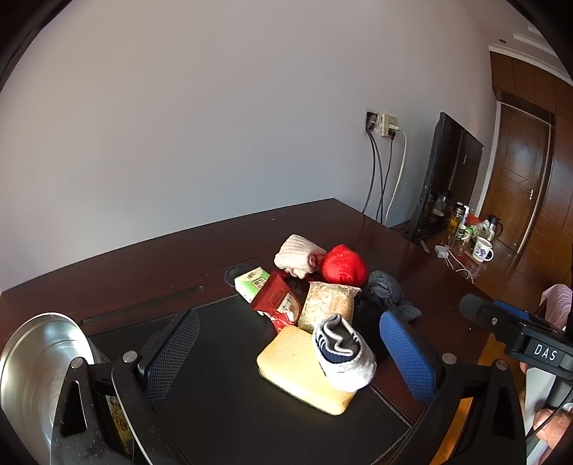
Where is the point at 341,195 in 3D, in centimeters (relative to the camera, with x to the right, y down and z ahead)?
(18.3, -16.9, 71.7)

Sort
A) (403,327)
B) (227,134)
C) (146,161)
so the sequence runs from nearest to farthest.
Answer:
1. (403,327)
2. (146,161)
3. (227,134)

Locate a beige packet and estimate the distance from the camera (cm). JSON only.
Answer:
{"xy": [330, 304], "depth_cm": 25.8}

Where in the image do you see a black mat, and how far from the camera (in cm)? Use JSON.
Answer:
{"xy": [233, 411], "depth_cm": 17.9}

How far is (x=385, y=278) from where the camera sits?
0.294 m

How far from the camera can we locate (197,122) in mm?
392

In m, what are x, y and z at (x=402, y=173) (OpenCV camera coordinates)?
(0.508, -0.322, 0.845)

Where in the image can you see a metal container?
(39, 372)

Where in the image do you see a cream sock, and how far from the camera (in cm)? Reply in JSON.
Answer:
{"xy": [297, 255], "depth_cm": 33.6}

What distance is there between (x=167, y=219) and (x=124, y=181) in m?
0.143

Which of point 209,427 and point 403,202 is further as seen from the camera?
point 403,202

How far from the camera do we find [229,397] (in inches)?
7.60

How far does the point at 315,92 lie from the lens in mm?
486

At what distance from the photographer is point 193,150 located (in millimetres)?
420

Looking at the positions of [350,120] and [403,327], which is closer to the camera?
[403,327]

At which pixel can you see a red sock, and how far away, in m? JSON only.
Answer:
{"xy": [344, 268], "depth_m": 0.307}

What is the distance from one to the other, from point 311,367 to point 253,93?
1.760 feet

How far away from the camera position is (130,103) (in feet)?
0.944

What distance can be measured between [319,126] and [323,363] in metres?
0.582

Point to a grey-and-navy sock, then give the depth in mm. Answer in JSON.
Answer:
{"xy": [344, 358], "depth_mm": 155}

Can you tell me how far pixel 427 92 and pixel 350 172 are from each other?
652 millimetres

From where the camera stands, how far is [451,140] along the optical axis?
594mm

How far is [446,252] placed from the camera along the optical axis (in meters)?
0.784
